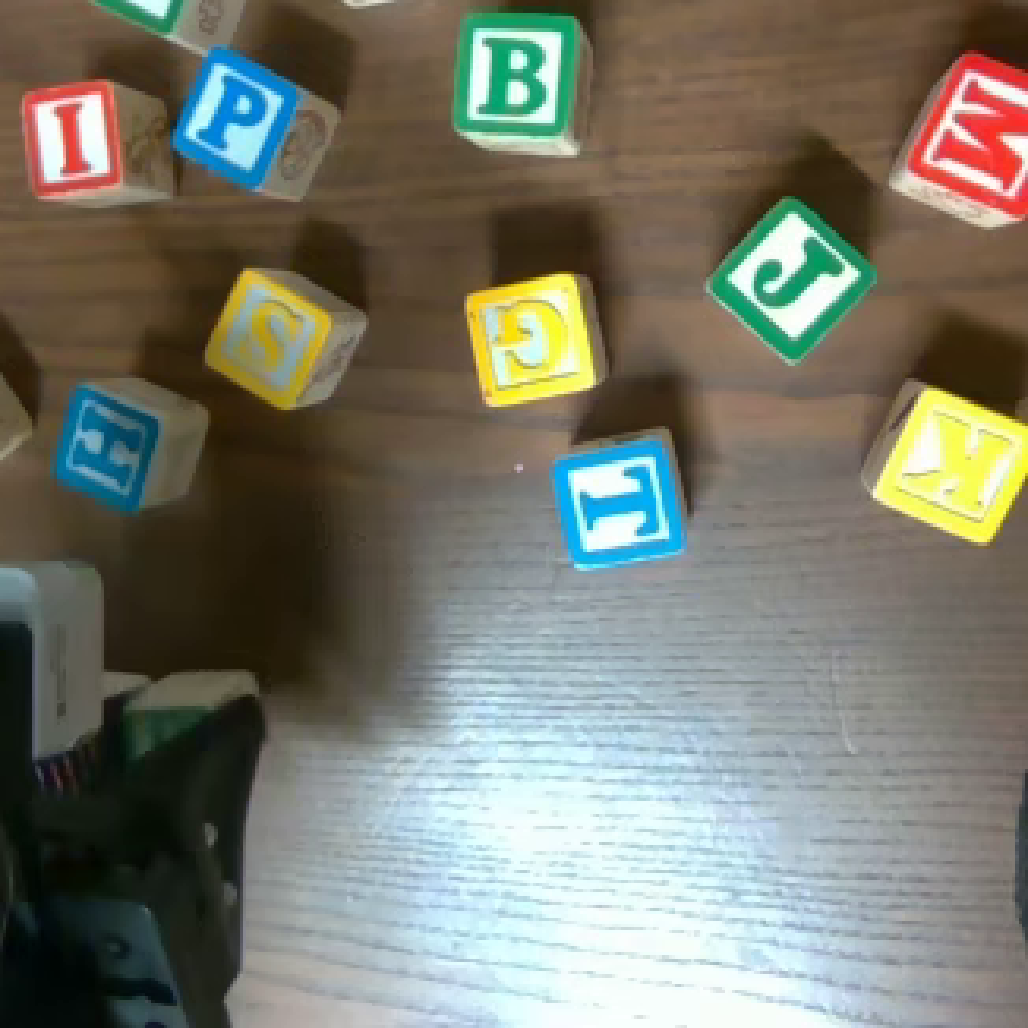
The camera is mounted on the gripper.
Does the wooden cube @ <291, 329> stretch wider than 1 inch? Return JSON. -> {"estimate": true}
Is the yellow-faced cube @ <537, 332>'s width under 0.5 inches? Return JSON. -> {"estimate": false}
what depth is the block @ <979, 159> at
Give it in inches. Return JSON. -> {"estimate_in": 9.2}
